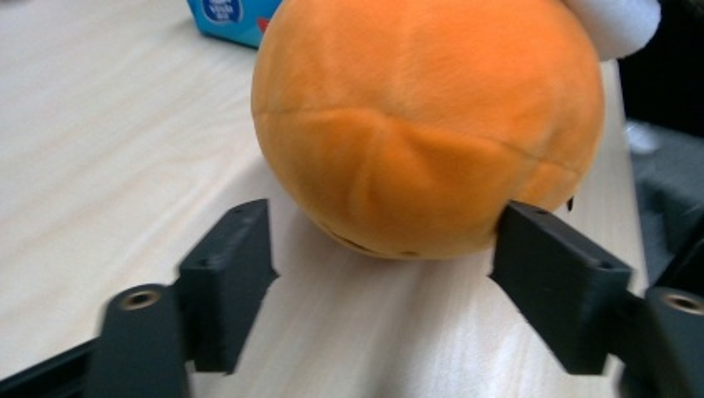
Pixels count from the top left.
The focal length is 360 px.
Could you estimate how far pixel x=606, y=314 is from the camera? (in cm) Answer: 6.7 cm
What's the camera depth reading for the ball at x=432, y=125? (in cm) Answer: 9.2 cm
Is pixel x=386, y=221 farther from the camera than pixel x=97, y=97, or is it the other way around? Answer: pixel x=97, y=97
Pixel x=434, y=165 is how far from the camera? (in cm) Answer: 9.5 cm
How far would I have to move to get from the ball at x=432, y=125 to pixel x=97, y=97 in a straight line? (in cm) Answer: 23.6 cm
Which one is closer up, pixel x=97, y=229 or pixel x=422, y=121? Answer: pixel x=422, y=121
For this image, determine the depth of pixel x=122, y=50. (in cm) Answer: 27.1 cm
